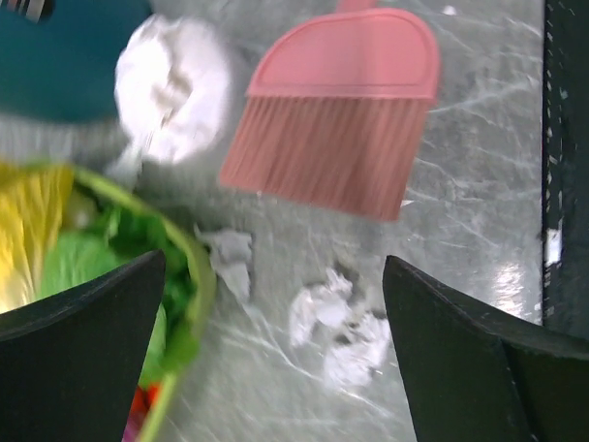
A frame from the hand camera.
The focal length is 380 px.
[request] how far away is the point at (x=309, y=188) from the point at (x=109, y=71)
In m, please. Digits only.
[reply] 0.298
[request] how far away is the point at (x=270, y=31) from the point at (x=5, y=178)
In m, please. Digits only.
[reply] 0.307
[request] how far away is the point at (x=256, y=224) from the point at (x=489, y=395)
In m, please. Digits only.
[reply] 0.332
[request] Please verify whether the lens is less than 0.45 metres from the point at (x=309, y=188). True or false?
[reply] True.
